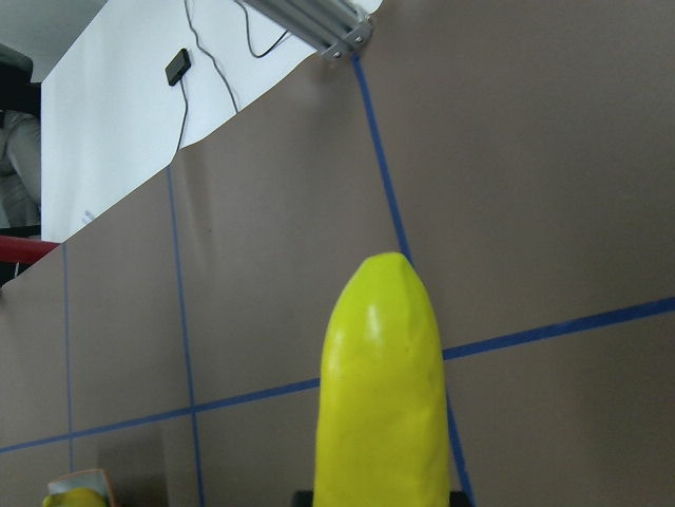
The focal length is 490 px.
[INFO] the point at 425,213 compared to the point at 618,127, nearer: the point at 618,127
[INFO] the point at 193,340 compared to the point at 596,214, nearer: the point at 596,214
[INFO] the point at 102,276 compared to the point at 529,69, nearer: the point at 529,69
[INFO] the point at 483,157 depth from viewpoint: 467 millimetres
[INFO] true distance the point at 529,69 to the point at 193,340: 564 millimetres
